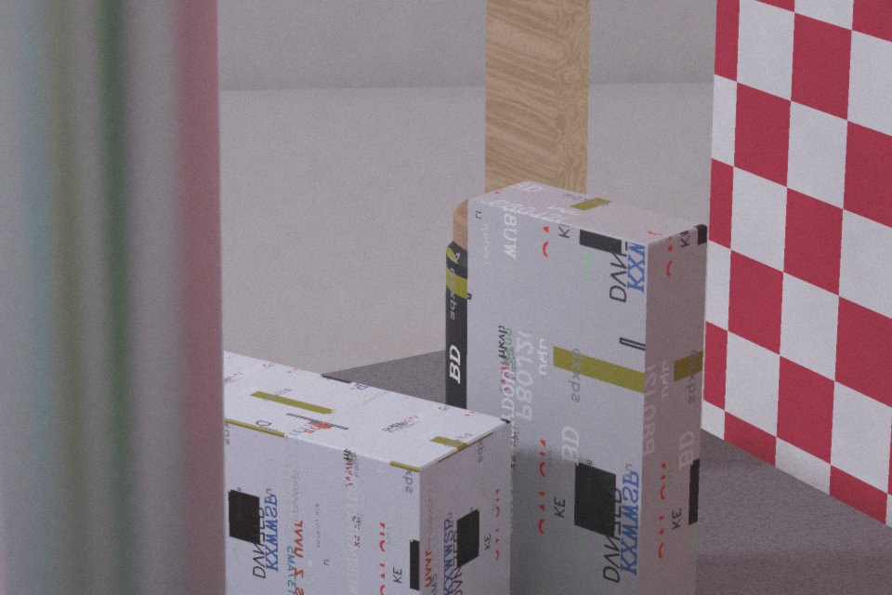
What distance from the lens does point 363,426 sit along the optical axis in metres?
1.123

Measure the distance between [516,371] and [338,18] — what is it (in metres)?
3.554

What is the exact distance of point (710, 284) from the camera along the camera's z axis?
1.575 m

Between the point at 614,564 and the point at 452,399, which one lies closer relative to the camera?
the point at 614,564

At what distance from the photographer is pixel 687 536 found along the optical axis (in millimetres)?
1147

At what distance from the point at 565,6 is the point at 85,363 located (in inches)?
100.66

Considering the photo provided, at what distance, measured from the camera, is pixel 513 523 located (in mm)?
1171

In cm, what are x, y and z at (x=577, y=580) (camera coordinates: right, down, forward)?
(5.3, 11.5, 115.3)

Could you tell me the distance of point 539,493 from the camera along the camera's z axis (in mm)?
1156

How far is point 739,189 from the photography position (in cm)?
153.7

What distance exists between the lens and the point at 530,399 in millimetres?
1147

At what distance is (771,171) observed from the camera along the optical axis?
4.952 ft

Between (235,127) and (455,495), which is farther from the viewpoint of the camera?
(235,127)

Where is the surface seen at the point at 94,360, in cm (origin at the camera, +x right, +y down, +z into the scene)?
(-8.5, 1.5, 68.6)

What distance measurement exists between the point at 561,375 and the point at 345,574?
117mm

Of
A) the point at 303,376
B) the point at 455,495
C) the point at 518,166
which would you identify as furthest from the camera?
the point at 518,166

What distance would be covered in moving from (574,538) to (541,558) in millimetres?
22

